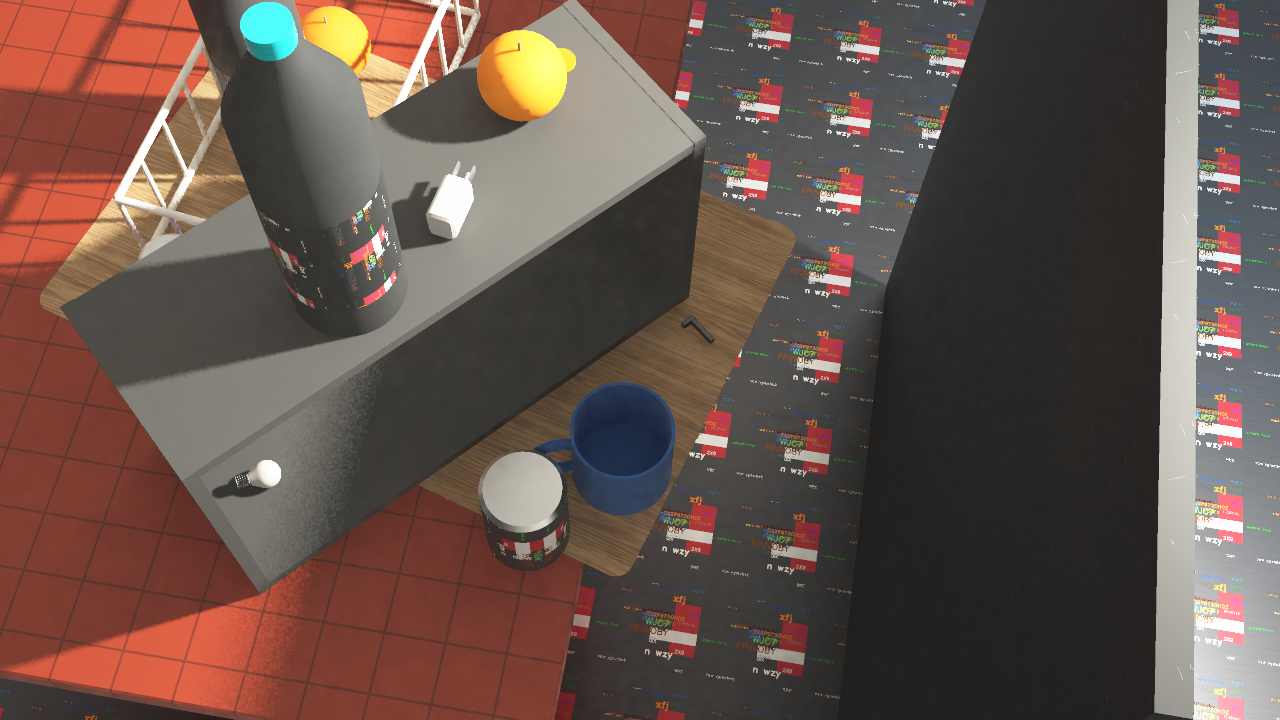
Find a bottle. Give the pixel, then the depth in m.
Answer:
(314, 176), 0.924 m

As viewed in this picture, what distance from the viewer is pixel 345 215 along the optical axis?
3.200ft

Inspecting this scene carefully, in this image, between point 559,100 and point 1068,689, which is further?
point 559,100

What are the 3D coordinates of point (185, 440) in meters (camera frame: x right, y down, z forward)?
(-0.327, 0.058, 1.077)

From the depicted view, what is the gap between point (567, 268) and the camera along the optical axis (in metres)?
1.443

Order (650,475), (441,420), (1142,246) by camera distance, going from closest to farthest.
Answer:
1. (1142,246)
2. (650,475)
3. (441,420)

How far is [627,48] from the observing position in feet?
5.166

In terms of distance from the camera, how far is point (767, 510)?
2.301m

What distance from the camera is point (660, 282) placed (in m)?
1.439

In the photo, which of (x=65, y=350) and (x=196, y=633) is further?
(x=65, y=350)

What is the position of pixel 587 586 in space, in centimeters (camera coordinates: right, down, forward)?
(-7.9, 33.9, 224.2)

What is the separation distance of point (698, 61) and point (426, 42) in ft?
4.238

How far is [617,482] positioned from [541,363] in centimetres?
17.6

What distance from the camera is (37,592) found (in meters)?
1.305

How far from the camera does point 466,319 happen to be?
55.79 inches

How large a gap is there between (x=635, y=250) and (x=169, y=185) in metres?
0.469

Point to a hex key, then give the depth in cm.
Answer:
[698, 327], 142.5 cm

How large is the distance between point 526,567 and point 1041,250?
51.5 centimetres

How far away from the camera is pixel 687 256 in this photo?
1365 millimetres
